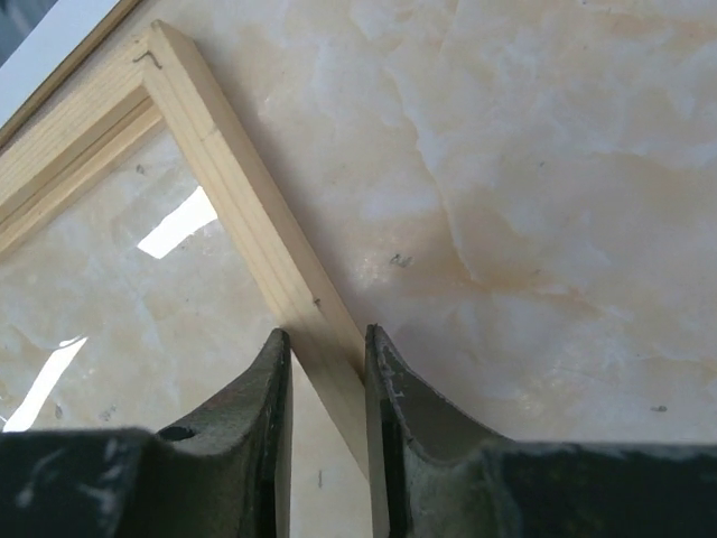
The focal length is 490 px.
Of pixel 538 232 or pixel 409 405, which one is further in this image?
pixel 538 232

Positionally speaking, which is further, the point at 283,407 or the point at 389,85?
the point at 389,85

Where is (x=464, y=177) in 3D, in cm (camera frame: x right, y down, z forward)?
(3.2, -2.8, 14.7)

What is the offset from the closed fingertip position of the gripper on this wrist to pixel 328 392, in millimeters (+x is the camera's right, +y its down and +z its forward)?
(-2, 17, 3)

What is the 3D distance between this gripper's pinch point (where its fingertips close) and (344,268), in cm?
2.4

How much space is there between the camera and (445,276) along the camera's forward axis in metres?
0.15

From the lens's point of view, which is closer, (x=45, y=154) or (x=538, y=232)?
(x=538, y=232)

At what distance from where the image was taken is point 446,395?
15.6cm

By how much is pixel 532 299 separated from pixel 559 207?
1.10 inches

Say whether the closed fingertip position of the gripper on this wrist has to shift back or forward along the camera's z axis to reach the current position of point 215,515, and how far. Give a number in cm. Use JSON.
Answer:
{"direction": "back", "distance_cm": 9.9}

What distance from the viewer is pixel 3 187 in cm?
17.6

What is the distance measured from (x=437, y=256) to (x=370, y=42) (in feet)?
0.23

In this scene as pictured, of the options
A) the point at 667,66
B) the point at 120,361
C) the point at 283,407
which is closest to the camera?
the point at 283,407

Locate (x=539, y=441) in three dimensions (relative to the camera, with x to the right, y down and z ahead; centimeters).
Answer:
(5.8, 5.5, 15.5)

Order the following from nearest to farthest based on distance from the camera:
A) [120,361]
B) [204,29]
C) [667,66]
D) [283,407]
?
[283,407]
[667,66]
[204,29]
[120,361]

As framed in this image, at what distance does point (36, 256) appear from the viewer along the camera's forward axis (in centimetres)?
19.0

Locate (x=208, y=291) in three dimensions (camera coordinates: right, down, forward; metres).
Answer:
(-0.054, 0.008, 0.173)

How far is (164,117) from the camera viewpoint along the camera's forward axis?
0.505 ft

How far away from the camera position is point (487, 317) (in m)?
0.15

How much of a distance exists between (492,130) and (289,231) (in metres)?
0.07

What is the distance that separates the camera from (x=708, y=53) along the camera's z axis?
0.13 metres

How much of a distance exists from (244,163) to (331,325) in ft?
0.19

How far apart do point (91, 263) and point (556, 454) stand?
0.19m

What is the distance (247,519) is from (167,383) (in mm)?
141

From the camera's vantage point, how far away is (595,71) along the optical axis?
135mm

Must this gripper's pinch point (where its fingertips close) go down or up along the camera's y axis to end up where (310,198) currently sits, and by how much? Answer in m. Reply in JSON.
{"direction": "up", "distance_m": 0.044}

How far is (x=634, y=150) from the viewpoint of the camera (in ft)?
0.44
